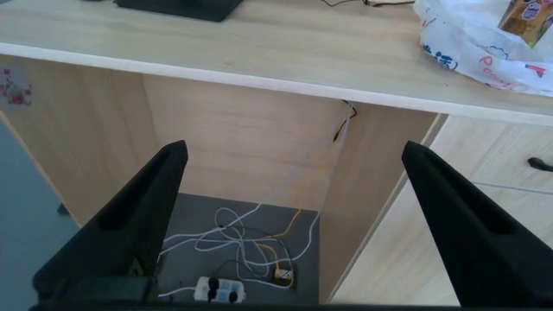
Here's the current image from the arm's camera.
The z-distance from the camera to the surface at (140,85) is 92.2 cm.
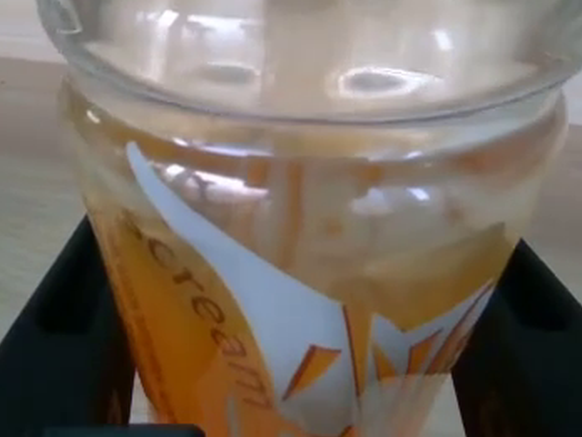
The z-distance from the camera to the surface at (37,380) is 7.2 cm.
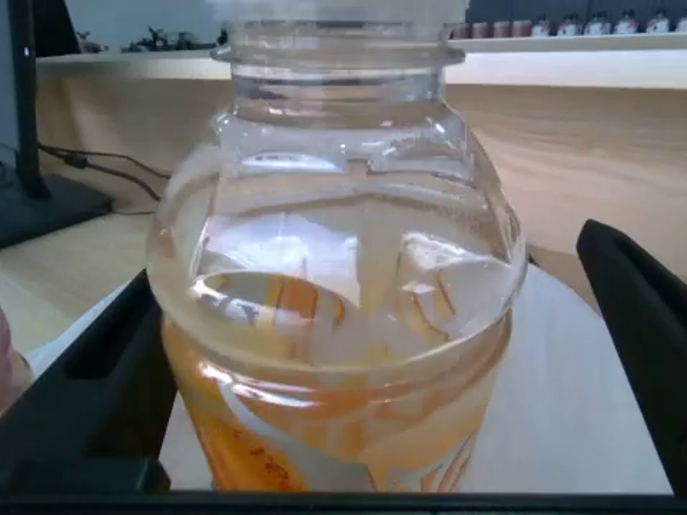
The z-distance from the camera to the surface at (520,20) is 175.4 cm.
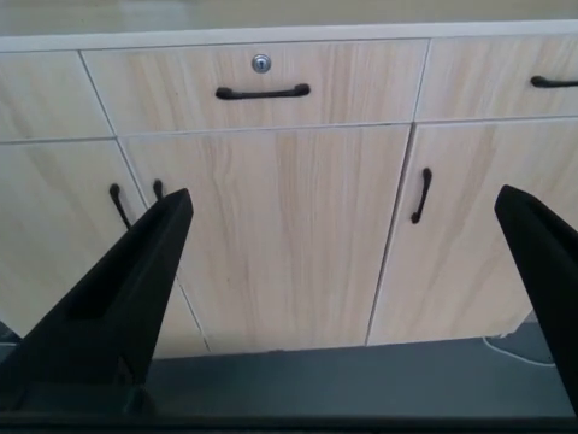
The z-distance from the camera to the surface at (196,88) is 54.3 cm.
